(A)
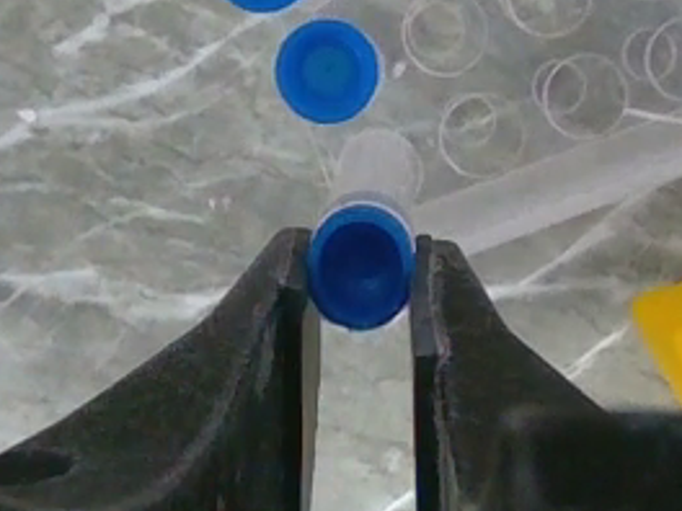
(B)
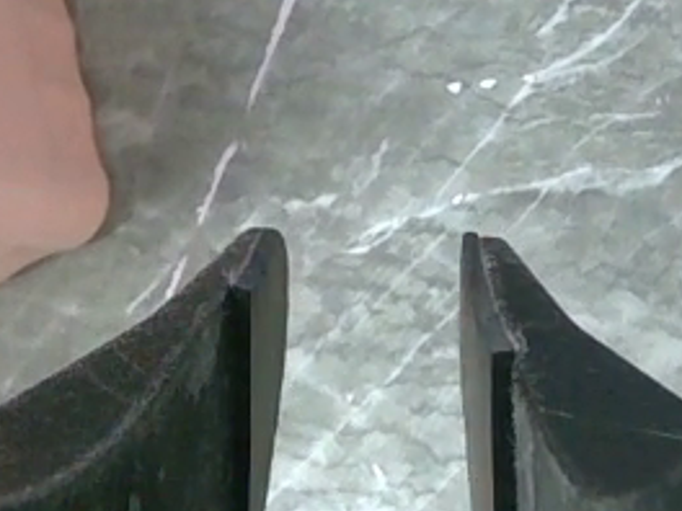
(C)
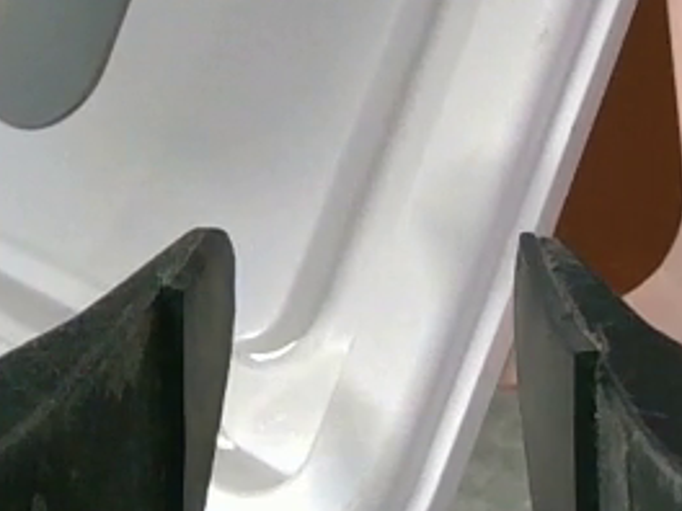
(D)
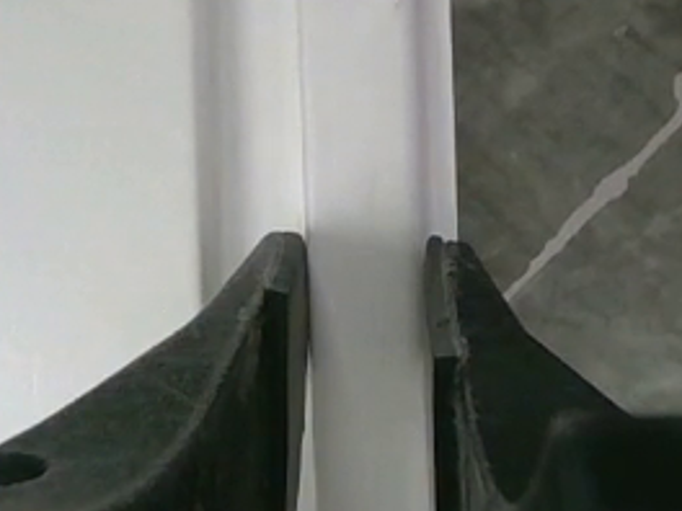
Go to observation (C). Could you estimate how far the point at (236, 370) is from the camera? About 20.4 cm
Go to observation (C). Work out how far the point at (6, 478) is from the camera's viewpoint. About 7.5 cm
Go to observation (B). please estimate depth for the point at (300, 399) About 36.1 cm
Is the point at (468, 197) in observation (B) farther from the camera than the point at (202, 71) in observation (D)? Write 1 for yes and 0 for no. 1
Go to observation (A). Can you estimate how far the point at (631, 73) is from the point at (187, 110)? About 9.0 cm
